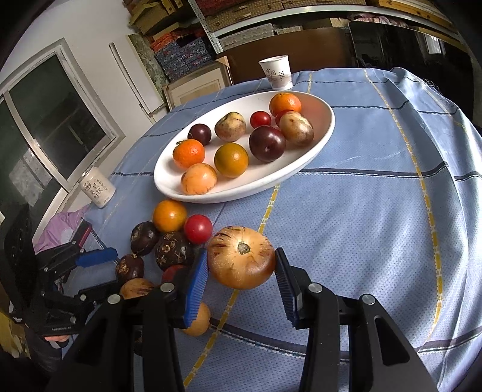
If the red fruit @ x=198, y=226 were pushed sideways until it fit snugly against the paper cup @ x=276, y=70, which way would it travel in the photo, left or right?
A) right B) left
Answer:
A) right
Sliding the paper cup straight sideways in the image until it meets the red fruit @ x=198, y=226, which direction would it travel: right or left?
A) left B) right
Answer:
A) left
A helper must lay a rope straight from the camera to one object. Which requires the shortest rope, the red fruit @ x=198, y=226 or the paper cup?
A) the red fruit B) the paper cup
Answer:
A) the red fruit
